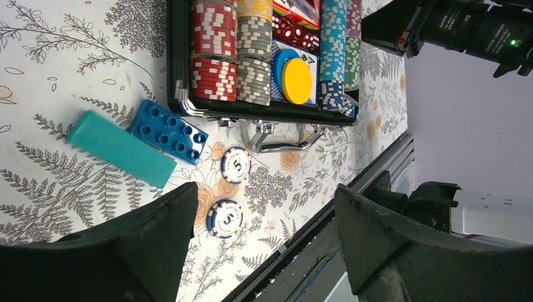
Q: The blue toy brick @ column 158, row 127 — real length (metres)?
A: It measures roughly 0.061 metres.
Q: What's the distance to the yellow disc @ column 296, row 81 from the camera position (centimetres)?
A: It's roughly 29.3 centimetres from the lens.
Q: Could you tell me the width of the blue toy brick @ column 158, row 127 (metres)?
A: Maybe 0.030 metres.
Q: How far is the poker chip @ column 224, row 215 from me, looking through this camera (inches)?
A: 10.9 inches.
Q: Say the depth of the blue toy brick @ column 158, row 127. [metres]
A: I'd estimate 0.218 metres.
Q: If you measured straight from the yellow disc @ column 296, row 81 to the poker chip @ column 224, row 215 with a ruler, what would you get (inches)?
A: About 6.4 inches.
